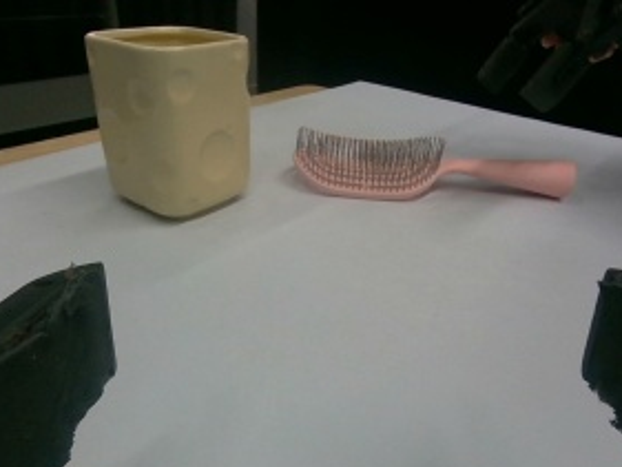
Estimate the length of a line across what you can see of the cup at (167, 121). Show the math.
Real size: about 10.0 cm
Endpoints: (97, 124), (250, 118)
Size in the image = sqrt((250 - 97)^2 + (124 - 118)^2) = 153 px
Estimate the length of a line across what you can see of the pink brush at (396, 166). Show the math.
Real size: about 22.2 cm
Endpoints: (294, 160), (575, 179)
Size in the image = sqrt((575 - 294)^2 + (179 - 160)^2) = 282 px
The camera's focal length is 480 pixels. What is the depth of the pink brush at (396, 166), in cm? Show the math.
Distance = focal length * real size / size in the image = 480 * 22.2 / 282 = 37.8 cm
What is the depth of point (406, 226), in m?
0.339
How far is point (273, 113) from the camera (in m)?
0.561
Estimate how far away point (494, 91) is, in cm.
41.0
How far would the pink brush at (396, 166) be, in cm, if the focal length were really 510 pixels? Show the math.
Distance = focal length * real size / size in the image = 510 * 22.2 / 282 = 40.1 cm
